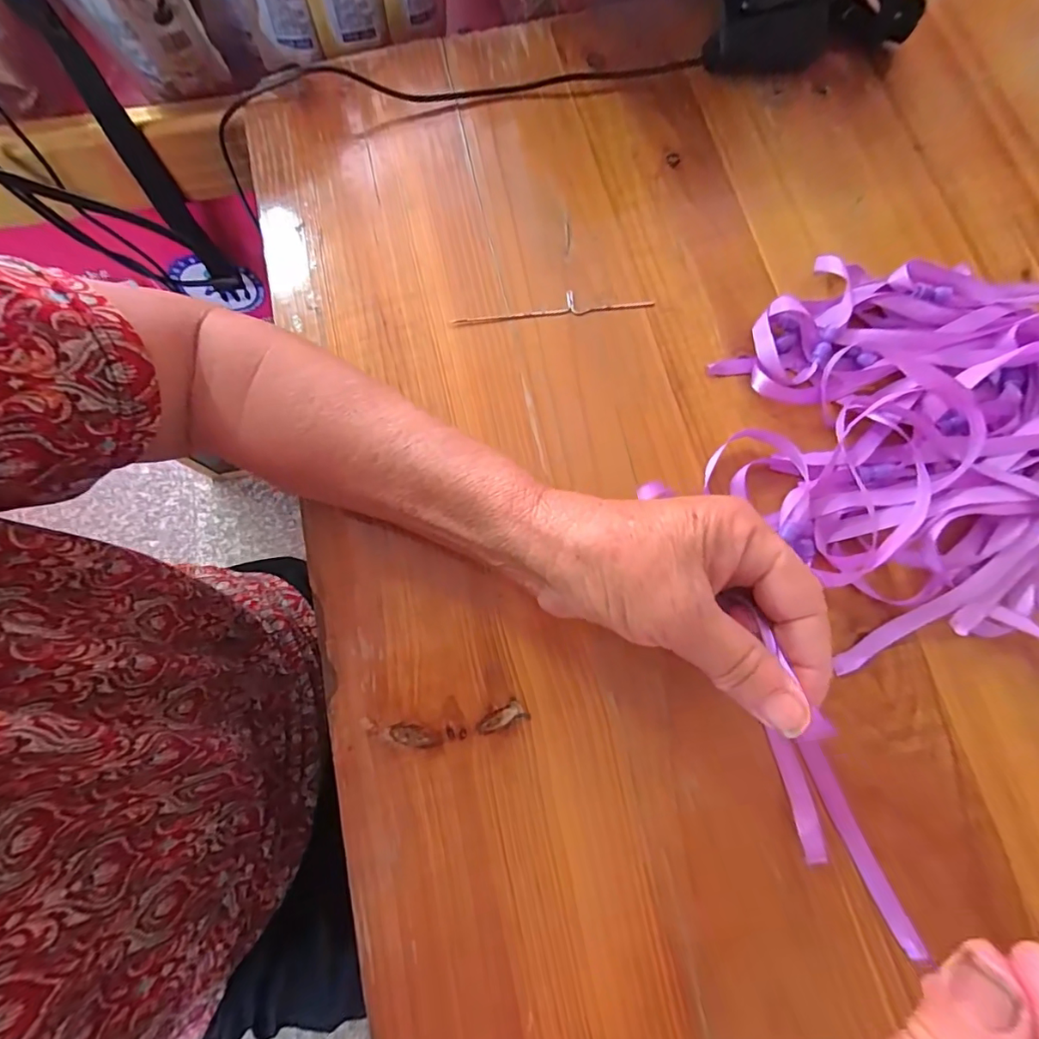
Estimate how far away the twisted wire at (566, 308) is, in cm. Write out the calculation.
Edge pixels: (450, 321), (654, 302)
Actual size ≈ 12.3 cm
Size in the image = √((654 − 450)² + (321 − 302)²) = 205 px
Focal length ≈ 500 px
Depth = focal length × actual size ÷ size in the image = 500 × 12.3 ÷ 205 = 30.0 cm
